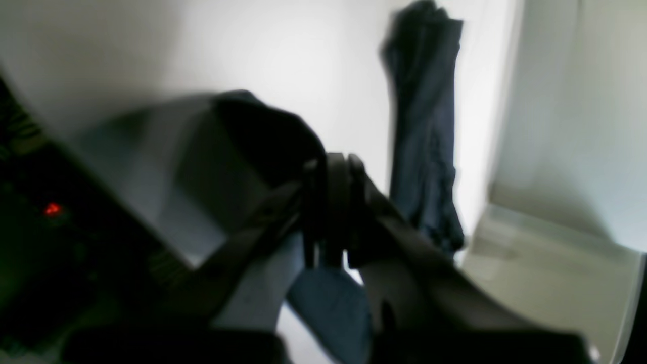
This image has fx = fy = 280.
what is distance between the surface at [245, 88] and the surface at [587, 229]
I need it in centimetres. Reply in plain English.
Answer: Straight-line distance, the surface at [245, 88] to the surface at [587, 229]: 98.5 cm.
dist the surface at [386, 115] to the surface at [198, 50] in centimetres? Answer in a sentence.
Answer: A string stretched from the surface at [386, 115] to the surface at [198, 50] would measure 19.9 cm.
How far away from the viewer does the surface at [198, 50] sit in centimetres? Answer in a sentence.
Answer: The camera sees the surface at [198, 50] at a depth of 14.5 cm.
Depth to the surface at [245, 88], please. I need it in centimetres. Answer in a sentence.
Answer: The surface at [245, 88] has a depth from the camera of 17.0 cm.
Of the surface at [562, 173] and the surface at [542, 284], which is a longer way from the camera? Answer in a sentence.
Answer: Between the surface at [562, 173] and the surface at [542, 284], the object deeper in the scene is the surface at [542, 284].
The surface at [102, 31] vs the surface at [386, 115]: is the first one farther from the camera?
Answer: no
